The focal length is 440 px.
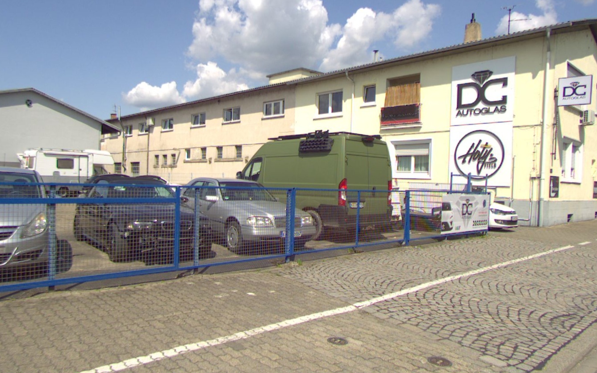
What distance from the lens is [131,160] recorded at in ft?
135

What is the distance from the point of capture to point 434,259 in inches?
348

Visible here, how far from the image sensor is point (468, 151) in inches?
789

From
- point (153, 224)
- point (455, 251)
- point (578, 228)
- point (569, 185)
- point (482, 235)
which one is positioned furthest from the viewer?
point (569, 185)

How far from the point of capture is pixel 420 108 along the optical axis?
21.3 meters

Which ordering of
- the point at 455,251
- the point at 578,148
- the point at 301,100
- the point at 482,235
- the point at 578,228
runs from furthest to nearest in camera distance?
1. the point at 301,100
2. the point at 578,148
3. the point at 578,228
4. the point at 482,235
5. the point at 455,251

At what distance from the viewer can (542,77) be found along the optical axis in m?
18.2

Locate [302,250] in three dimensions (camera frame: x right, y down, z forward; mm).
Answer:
(47, 1251, 9129)

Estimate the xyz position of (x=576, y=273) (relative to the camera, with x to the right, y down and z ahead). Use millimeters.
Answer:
(4779, 1458, 8378)

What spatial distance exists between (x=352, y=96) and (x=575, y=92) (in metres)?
9.78

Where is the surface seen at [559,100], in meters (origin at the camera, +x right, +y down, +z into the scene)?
(9.80, -3.15, 18.24)

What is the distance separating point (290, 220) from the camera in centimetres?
768

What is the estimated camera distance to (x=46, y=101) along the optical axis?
30.2 meters

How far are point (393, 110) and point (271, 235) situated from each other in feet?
50.2

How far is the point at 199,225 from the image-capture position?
753 cm

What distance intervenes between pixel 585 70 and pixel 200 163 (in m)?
23.7

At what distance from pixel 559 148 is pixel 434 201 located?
6.30 metres

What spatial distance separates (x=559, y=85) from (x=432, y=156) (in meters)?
5.34

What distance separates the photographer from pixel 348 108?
2421 centimetres

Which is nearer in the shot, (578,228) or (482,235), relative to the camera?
(482,235)

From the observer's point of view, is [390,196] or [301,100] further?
[301,100]

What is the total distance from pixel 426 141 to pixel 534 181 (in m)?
4.82
